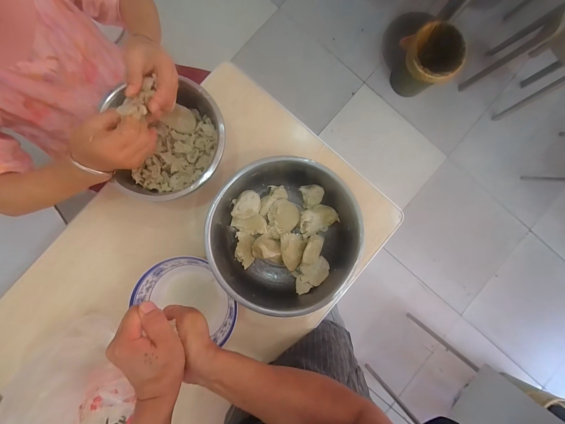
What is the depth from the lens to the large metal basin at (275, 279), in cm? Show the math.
Edge pixels: (283, 155), (283, 317)
Actual span across the view ≈ 32.1 cm
Span in the image = 317 - 155 = 162 px
Focal length ≈ 250 px
Depth = focal length * actual span / span in the image = 250 * 32.1 / 162 = 49.5 cm
